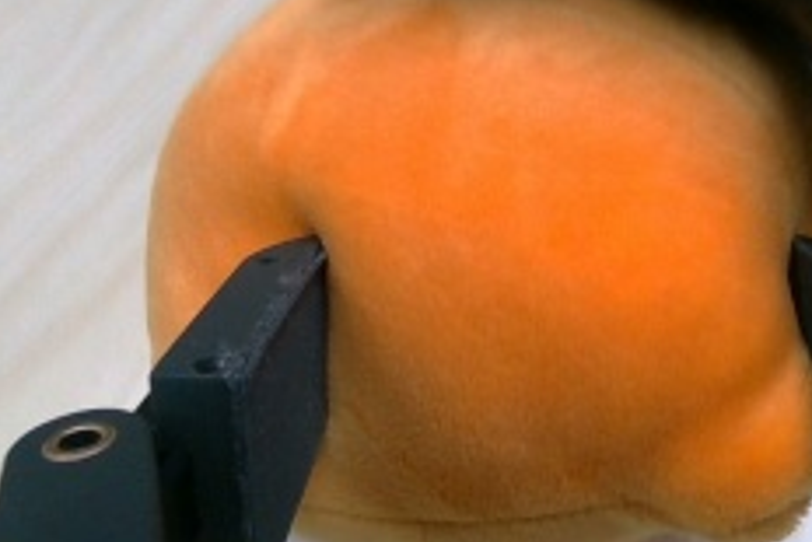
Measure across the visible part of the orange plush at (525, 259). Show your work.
True span ≈ 8.0 cm
Opposite edges: (156, 206), (790, 298)
Apparent span = √((790 − 156)² + (298 − 206)²) = 641 px
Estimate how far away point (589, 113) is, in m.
0.081
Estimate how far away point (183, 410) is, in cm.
6.6
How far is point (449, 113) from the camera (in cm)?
8.4
